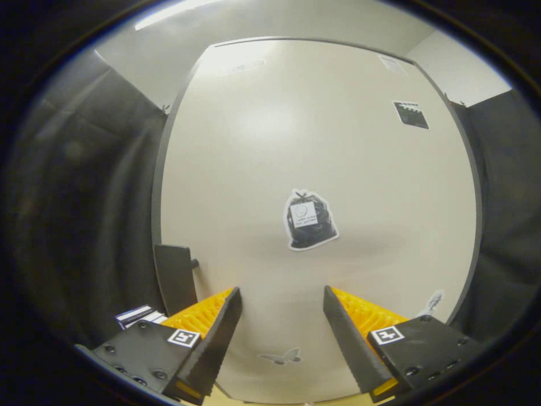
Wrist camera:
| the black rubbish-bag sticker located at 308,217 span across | 0.040 metres |
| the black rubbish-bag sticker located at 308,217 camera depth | 0.156 metres |
